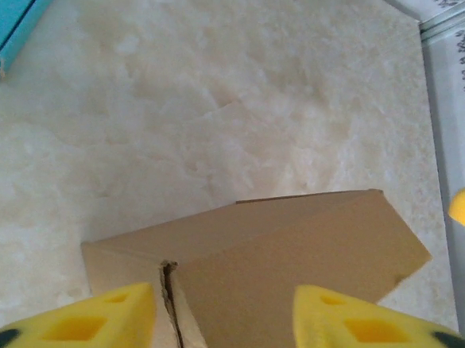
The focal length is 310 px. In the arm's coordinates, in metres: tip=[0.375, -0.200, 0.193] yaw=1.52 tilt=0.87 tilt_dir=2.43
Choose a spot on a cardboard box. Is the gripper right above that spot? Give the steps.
Cardboard box: pixel (225, 268)
Where the gripper would land: (184, 289)
Gap right in the picture ≈ 0.018 m
Gap up in the picture ≈ 0.007 m
Picture right, in the arm's axes = (cos(yaw), sin(yaw)) = (cos(1.52), sin(1.52)) = (0.051, 0.999)
Picture up, in the arm's axes = (-sin(yaw), cos(yaw)) = (-0.999, 0.051)
Move = gap right × picture right + gap up × picture up = 0.018 × (0.051, 0.999) + 0.007 × (-0.999, 0.051) = (-0.006, 0.018) m
New position = tip + move = (0.375, -0.200) + (-0.006, 0.018) = (0.369, -0.182) m
Distance to move = √((-0.006)² + 0.018²) = 0.019 m
Lined up (within 0.02 m)? 0.019 < 0.02, so yes
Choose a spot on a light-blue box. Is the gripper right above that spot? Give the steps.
Light-blue box: pixel (5, 16)
Where the gripper would land: (184, 289)
Gap right in the picture ≈ -0.070 m
Gap up in the picture ≈ 0.161 m
Picture right, in the arm's axes = (cos(yaw), sin(yaw)) = (cos(1.52), sin(1.52)) = (0.051, 0.999)
Picture up, in the arm's axes = (-sin(yaw), cos(yaw)) = (-0.999, 0.051)
Move = gap right × picture right + gap up × picture up = -0.070 × (0.051, 0.999) + 0.161 × (-0.999, 0.051) = (-0.164, -0.062) m
New position = tip + move = (0.375, -0.200) + (-0.164, -0.062) = (0.211, -0.262) m
Distance to move = √((-0.164)² + (-0.062)²) = 0.175 m
Lined up (within 0.02 m)? 0.175 ≥ 0.02, so no
